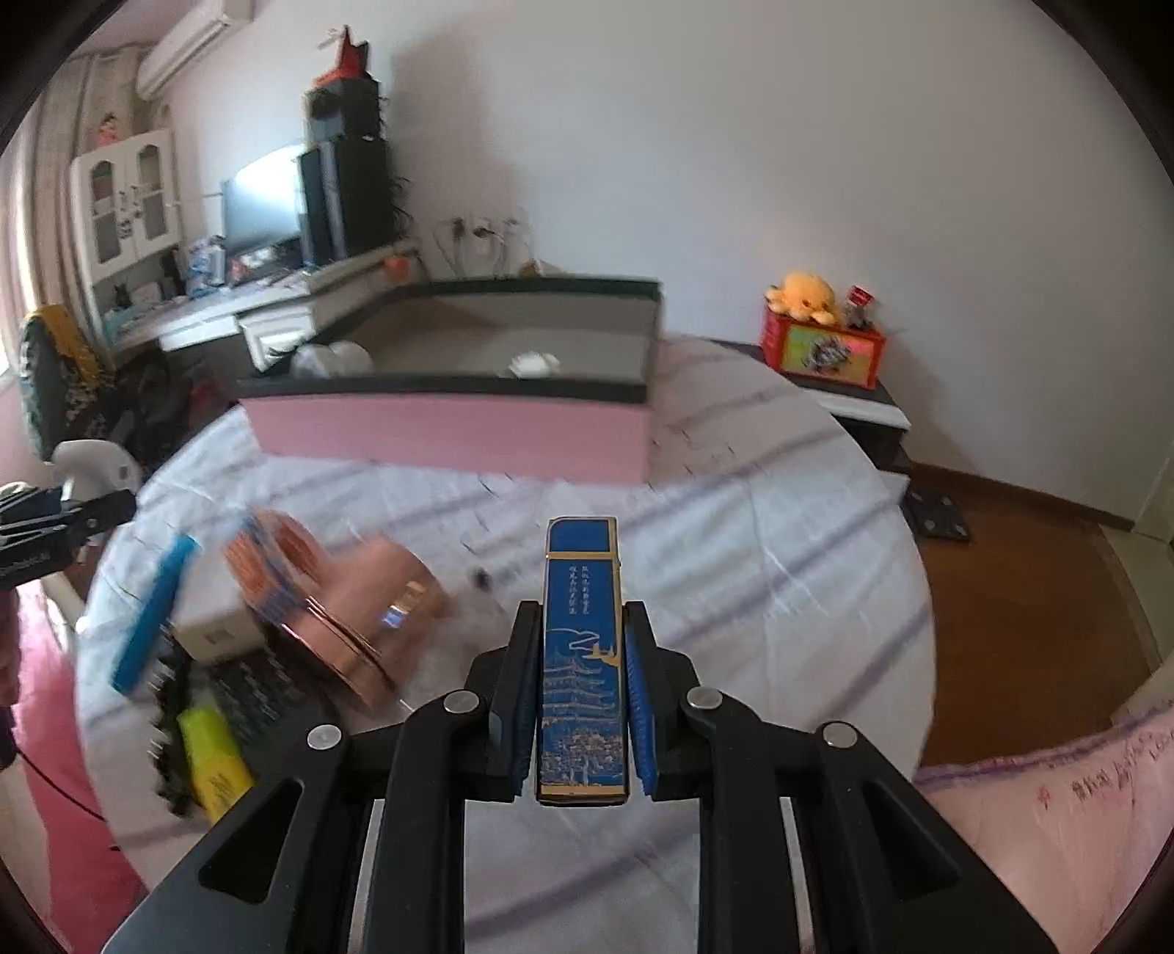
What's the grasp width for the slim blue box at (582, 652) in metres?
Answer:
0.016 meters
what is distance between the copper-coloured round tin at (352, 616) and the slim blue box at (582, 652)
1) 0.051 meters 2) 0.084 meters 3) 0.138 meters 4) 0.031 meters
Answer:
2) 0.084 meters
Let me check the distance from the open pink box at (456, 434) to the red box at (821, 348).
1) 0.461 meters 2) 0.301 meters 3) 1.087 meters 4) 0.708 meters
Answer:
3) 1.087 meters
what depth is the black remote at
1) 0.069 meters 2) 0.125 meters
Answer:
2) 0.125 meters
